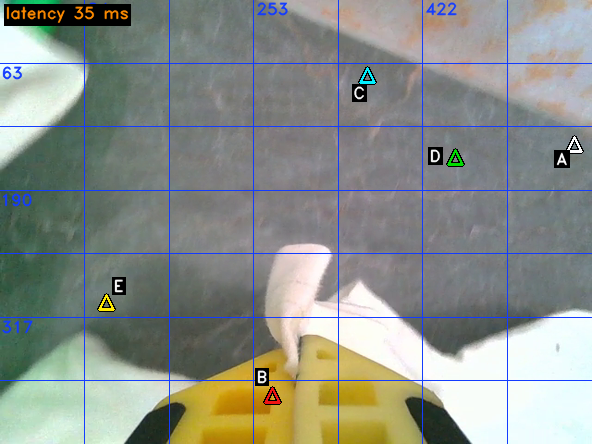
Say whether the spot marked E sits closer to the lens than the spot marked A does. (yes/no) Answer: Yes.
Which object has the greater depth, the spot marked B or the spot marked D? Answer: The spot marked D.
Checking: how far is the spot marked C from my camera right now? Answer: 0.327 m.
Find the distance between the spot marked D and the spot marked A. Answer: 0.185 m.
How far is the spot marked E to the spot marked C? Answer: 0.279 m.
